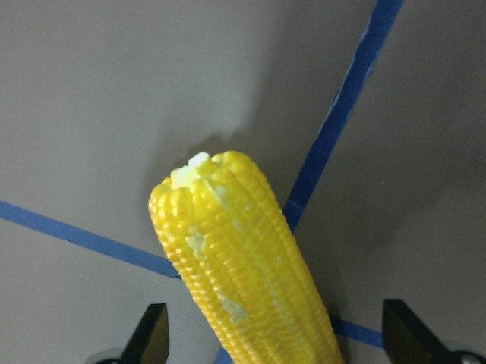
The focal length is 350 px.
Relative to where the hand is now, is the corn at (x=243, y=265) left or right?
Going by the photo, left.
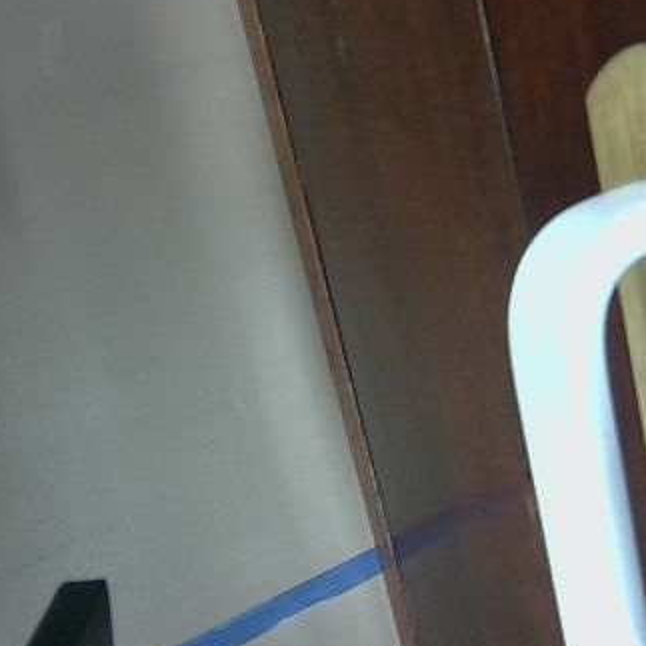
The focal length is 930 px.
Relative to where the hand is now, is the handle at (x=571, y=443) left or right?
Going by the photo, right.
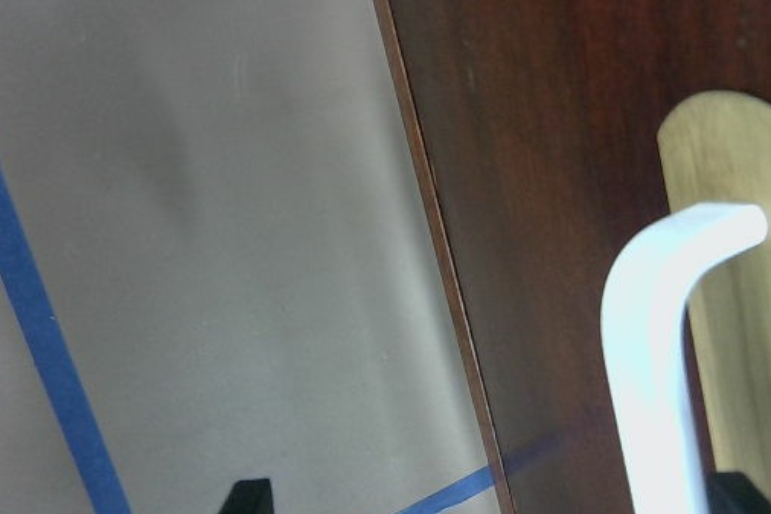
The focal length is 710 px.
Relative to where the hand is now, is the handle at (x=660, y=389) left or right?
Going by the photo, right.
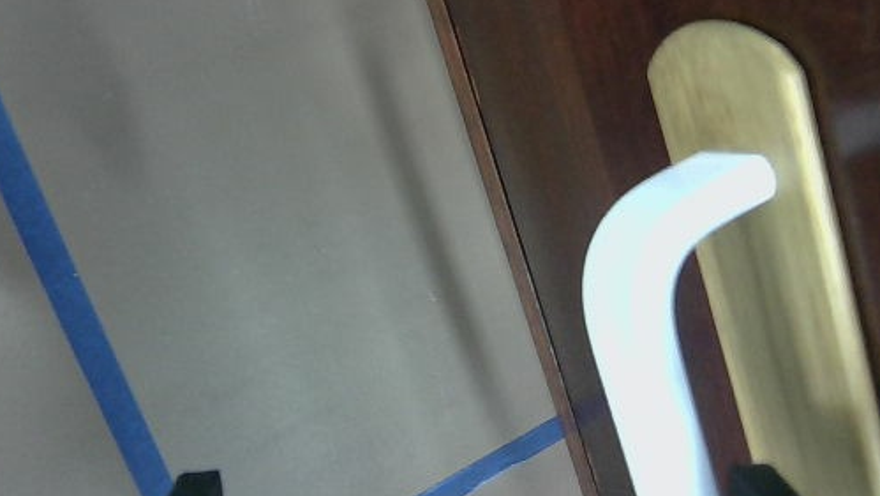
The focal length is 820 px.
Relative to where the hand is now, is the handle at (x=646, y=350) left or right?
Going by the photo, right.
